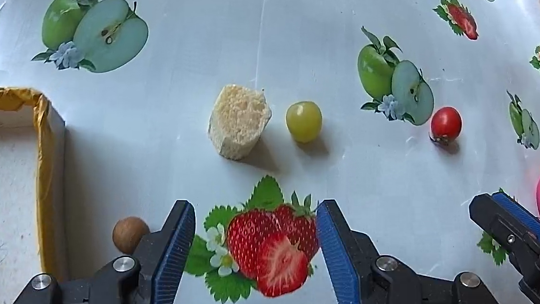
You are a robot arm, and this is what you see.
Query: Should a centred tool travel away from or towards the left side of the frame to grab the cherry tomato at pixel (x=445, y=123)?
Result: Away from.
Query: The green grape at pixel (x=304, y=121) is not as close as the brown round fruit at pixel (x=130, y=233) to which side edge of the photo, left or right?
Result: Left.
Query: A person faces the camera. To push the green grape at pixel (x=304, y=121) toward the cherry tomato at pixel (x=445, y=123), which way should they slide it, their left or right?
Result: Left.
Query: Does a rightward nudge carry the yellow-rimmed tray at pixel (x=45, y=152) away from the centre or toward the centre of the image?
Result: Toward the centre.
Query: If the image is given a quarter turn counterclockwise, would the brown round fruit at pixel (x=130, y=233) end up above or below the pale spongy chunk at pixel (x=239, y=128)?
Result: Below.
